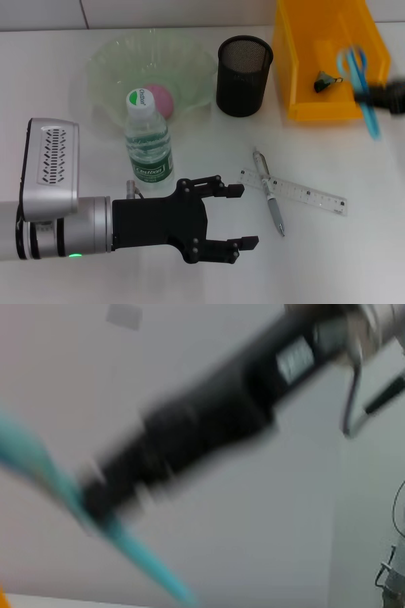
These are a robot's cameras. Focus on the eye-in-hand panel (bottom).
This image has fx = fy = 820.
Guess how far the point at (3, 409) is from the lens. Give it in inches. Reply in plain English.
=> The z-distance from the camera to the point at (3, 409) is 30.9 inches.
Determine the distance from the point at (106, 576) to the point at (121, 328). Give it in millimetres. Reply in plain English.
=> In the real scene, the point at (106, 576) and the point at (121, 328) are separated by 233 millimetres, point to point.
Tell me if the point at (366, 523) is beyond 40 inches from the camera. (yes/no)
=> Yes
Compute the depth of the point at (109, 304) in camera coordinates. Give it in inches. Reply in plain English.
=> Along the camera's viewing axis, the point at (109, 304) is 30.1 inches out.
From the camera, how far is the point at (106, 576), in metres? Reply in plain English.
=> Measured from the camera, the point at (106, 576) is 0.793 metres away.
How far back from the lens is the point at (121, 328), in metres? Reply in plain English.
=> In camera coordinates, the point at (121, 328) has a depth of 0.765 metres.
